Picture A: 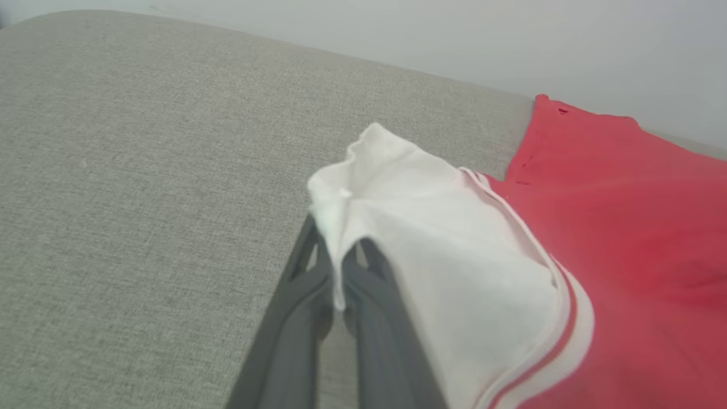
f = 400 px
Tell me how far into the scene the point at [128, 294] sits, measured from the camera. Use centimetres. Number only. 17.5
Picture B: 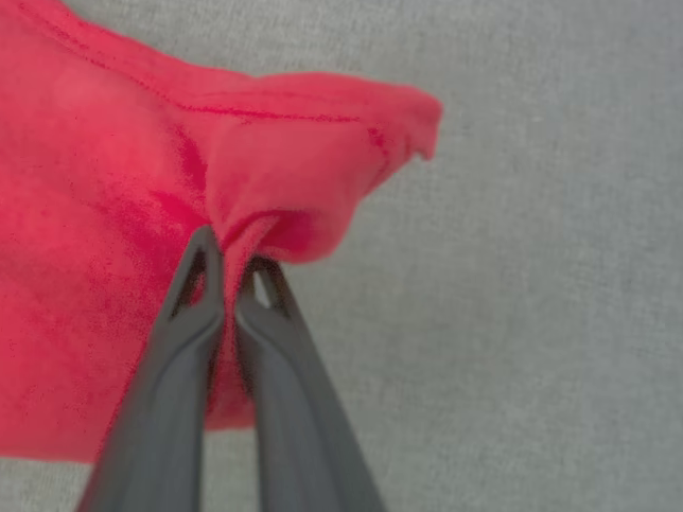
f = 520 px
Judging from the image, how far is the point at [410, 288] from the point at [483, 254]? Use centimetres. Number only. 3.6
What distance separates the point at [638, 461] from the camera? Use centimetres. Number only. 26.6
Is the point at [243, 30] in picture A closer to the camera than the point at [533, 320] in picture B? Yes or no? no
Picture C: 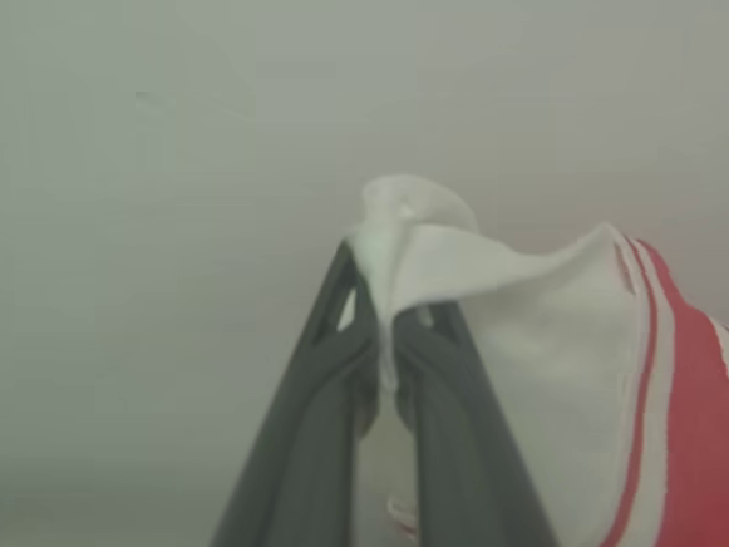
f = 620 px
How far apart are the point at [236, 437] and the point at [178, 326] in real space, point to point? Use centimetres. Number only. 8.5
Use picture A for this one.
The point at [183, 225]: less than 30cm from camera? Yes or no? yes
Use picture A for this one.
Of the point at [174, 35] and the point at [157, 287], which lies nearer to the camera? point at [157, 287]
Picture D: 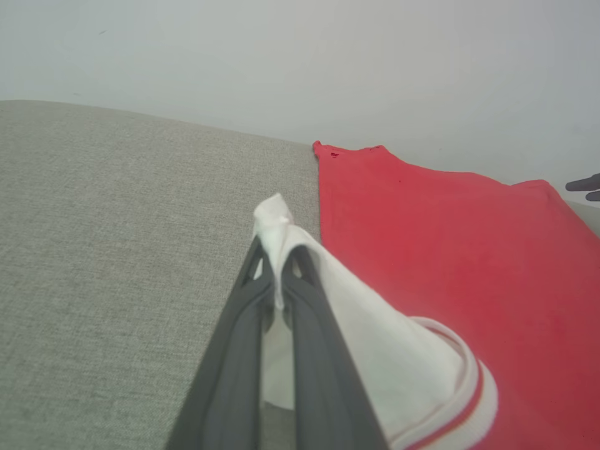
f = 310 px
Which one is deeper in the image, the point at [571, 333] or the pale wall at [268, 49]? pale wall at [268, 49]
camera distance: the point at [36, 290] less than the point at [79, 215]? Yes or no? yes
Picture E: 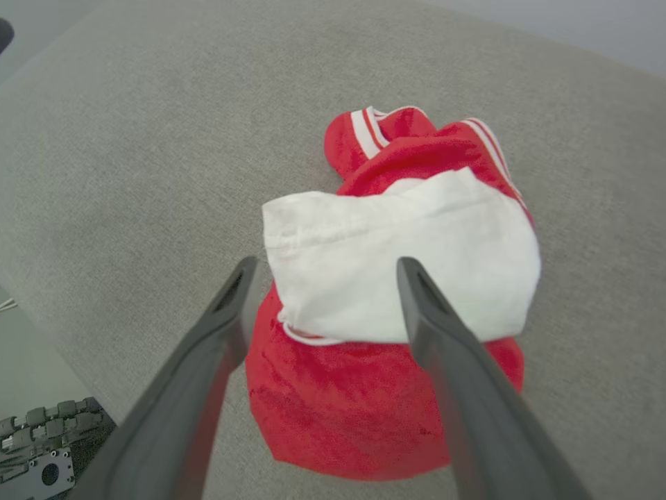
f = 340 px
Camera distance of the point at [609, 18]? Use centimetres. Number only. 41.9
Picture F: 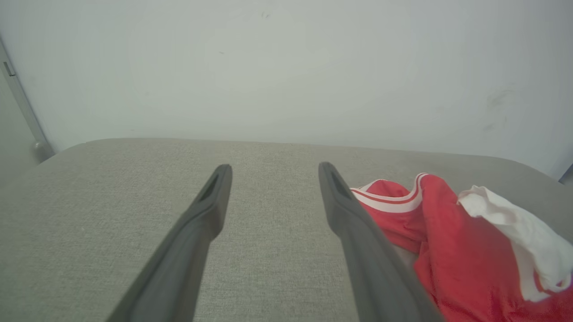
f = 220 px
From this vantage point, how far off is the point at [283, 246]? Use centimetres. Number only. 24.4
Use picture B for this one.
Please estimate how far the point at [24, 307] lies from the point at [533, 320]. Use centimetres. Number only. 20.5
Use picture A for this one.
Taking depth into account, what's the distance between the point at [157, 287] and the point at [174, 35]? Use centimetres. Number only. 29.0
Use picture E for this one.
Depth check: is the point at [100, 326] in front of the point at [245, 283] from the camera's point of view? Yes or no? no
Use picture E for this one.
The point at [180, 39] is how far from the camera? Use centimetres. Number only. 38.4
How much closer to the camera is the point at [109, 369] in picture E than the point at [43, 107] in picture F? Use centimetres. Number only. 33.4
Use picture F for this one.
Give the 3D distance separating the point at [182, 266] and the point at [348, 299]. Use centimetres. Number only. 20.0
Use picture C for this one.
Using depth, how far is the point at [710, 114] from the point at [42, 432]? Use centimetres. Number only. 40.2
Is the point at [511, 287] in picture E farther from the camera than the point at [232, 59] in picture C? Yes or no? no
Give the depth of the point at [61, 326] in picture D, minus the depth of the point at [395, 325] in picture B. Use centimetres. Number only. -6.9
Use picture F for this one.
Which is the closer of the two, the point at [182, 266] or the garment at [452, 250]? point at [182, 266]
